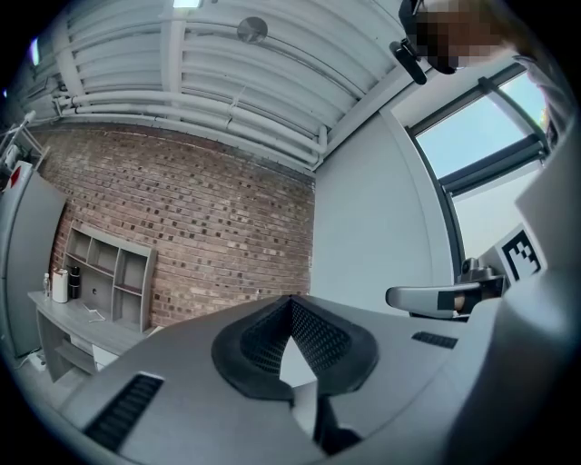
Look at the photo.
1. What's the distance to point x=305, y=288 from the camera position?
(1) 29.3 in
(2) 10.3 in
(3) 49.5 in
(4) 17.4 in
3
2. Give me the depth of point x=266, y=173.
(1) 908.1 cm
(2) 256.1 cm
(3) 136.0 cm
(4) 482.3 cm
3
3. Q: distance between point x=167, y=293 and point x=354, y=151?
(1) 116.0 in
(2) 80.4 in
2
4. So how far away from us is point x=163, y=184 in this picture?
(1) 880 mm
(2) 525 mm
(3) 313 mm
1
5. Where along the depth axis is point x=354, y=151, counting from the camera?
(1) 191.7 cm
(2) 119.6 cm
2
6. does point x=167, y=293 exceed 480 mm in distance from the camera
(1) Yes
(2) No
1
